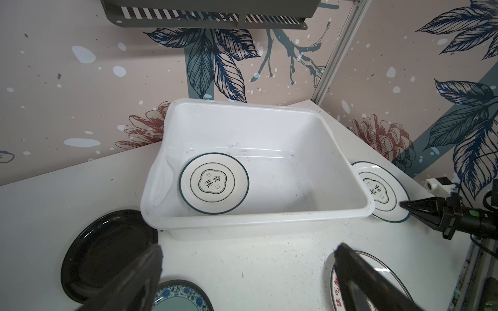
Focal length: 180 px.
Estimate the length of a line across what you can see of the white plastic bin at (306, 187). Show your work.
Physical size ≈ 41.6 cm
Edges: (150, 169), (351, 169)
Apparent size = 351 - 150 = 201 px
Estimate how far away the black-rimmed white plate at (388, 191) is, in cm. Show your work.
Physical size ≈ 20.1 cm
Edges: (372, 163), (397, 222)
Apparent size = √((397 - 372)² + (222 - 163)²) = 64 px
Distance from the camera = focal length · physical size / apparent size = 180 · 20.1 / 64 = 56.5 cm
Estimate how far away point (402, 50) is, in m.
0.59
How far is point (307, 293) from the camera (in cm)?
35.0
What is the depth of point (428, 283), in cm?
40.2
